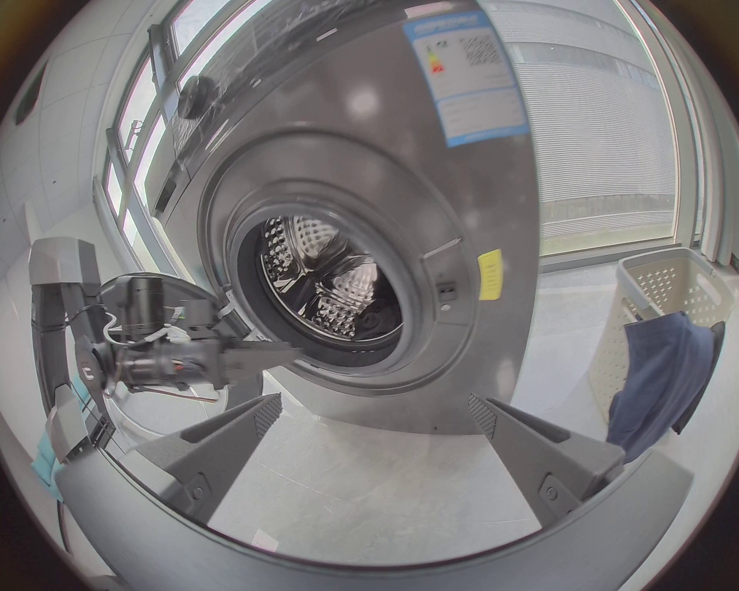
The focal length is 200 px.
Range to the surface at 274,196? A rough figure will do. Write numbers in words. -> Twenty centimetres
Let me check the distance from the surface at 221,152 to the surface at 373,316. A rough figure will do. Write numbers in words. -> Thirty-seven centimetres
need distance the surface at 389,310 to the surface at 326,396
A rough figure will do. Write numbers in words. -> Twenty-eight centimetres
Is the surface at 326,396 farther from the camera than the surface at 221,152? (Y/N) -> Y
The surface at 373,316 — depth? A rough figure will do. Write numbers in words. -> Forty-two centimetres
